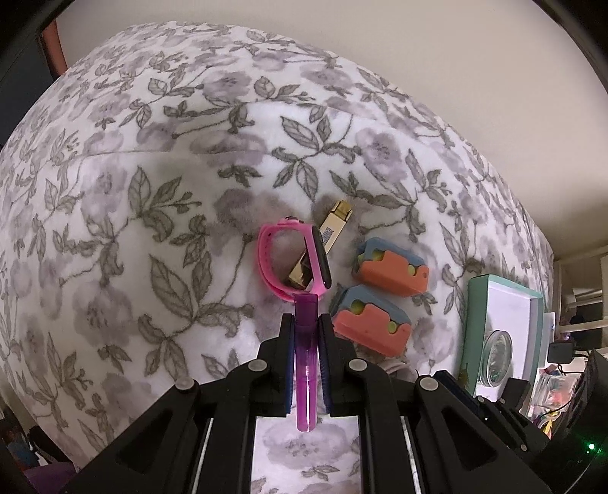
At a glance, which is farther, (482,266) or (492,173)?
(492,173)

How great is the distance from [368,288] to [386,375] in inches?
5.03

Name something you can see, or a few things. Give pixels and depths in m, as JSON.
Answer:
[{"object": "pink wristband", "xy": [289, 258], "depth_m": 0.187}, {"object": "gold stick", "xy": [331, 232], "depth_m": 0.179}, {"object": "translucent purple tube", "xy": [306, 361], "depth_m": 0.110}, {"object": "floral cloth", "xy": [152, 190], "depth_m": 0.171}]

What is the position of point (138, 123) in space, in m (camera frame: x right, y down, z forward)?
(-0.185, -0.155, 0.179)

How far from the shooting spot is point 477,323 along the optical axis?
0.198 m

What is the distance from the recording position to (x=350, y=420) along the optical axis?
16.9cm

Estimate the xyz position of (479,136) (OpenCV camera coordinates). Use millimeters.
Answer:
(314, -222, 282)

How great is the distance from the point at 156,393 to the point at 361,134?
325 mm

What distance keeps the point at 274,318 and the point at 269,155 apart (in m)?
0.146

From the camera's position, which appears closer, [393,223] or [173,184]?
[173,184]

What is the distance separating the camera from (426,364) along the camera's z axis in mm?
195

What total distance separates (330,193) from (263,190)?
61mm

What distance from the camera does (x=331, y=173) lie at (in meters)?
0.211

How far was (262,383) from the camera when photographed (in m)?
0.073

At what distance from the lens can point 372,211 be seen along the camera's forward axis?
8.40 inches

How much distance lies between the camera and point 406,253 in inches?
7.60

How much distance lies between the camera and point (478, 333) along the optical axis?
19.2cm

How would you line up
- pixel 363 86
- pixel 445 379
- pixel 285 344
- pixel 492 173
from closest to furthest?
pixel 285 344
pixel 445 379
pixel 363 86
pixel 492 173
